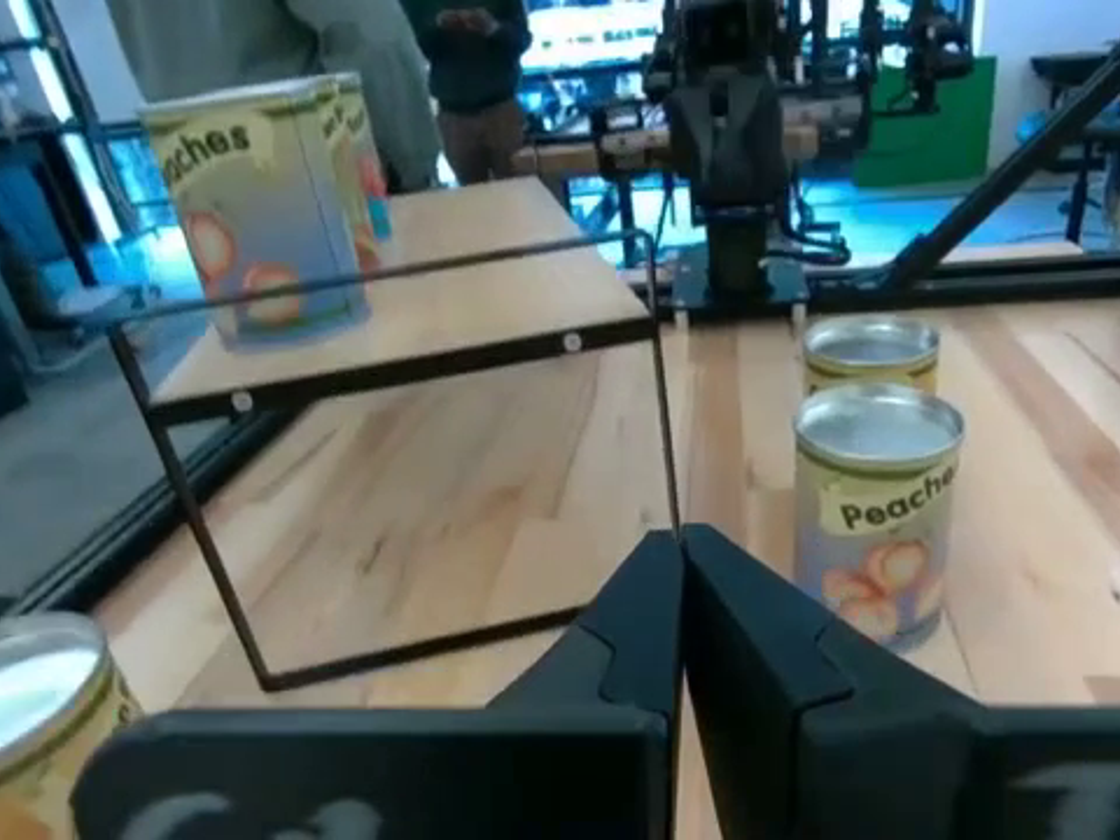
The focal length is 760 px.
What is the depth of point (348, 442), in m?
0.562
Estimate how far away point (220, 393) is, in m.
0.287
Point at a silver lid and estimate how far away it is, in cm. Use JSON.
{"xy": [885, 428], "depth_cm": 31.3}
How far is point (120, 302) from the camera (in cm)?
342.4
